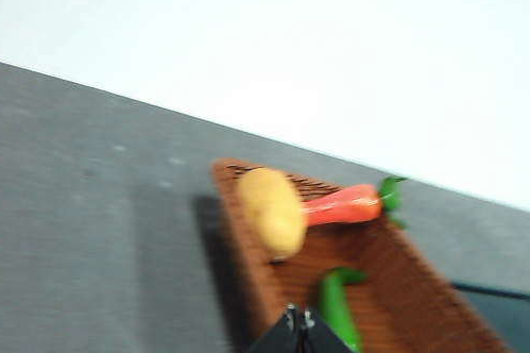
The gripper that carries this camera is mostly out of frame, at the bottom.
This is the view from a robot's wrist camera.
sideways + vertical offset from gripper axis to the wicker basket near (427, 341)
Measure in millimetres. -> right 104 mm; down 160 mm
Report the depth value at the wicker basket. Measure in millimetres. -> 401 mm
